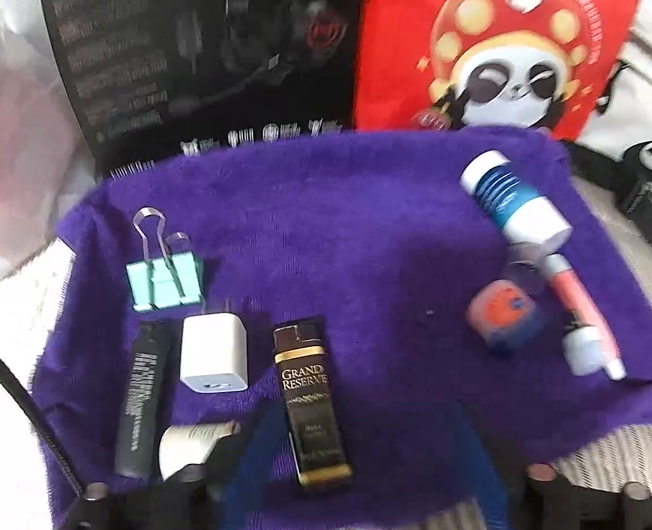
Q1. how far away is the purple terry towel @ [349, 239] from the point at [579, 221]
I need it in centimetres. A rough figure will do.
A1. 16 cm.

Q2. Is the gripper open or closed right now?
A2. The gripper is open, with its two fingers spread apart.

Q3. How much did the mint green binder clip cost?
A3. I can't tell the binder clip's price from a photo.

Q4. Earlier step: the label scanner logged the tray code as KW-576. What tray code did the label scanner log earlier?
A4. KW-576

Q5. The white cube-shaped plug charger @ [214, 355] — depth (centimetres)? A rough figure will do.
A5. 14 cm.

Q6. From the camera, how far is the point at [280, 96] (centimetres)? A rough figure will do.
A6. 23 cm.

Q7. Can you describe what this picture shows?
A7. Several small items, including a binder clip, a white plug charger and small containers, lie on a purple cloth, with black and red packaging behind them.

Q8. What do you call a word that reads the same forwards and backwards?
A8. A word that reads the same both ways is called a palindrome.

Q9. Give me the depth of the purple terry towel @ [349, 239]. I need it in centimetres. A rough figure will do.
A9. 21 cm.

